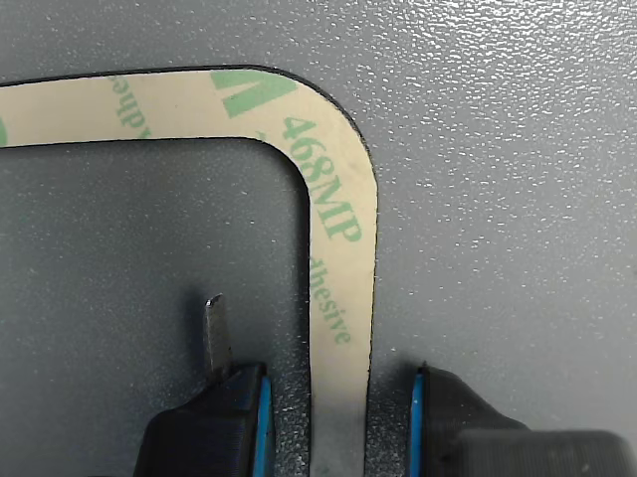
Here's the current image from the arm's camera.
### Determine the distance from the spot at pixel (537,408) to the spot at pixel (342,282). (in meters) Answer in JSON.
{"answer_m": 0.050}

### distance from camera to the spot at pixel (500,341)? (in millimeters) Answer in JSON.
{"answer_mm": 123}

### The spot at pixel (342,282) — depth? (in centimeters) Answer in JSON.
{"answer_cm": 11.3}

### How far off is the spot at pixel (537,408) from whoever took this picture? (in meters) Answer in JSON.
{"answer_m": 0.129}

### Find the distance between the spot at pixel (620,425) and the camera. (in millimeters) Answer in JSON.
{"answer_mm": 132}

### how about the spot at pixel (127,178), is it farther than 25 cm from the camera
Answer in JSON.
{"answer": false}

